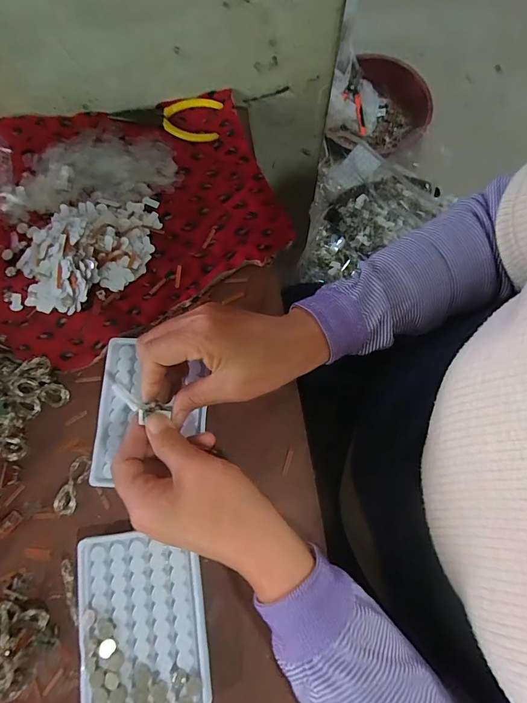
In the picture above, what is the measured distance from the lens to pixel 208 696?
0.917ft

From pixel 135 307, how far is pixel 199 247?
85 mm

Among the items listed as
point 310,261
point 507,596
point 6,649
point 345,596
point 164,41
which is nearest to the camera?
point 507,596

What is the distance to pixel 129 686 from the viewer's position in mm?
283

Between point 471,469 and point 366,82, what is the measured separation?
1.434m

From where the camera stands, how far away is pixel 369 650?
0.710 feet

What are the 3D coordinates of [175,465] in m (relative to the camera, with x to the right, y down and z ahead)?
(-0.060, 0.078, 0.258)

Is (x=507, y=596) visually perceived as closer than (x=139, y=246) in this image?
Yes

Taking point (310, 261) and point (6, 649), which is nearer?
point (6, 649)

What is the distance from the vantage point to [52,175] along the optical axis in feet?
1.286

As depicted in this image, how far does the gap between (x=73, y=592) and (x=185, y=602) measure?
9.2cm

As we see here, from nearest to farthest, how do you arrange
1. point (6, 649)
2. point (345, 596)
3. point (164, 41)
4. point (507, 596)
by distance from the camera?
point (507, 596) → point (345, 596) → point (6, 649) → point (164, 41)

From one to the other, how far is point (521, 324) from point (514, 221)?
4.84 inches

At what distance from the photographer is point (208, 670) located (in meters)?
0.286

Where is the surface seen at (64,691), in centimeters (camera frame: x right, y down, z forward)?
(-15.5, 26.5, 29.5)

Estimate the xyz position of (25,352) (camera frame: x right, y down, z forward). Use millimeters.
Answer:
(-219, 1, 349)

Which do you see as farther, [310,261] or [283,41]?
[310,261]

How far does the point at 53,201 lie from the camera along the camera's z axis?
0.387 meters

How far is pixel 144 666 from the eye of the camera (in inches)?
11.29

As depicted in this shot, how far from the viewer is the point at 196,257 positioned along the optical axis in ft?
1.219

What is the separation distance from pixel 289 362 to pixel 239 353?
41 millimetres

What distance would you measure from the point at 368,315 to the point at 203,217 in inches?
7.89

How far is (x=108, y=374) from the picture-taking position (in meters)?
0.347
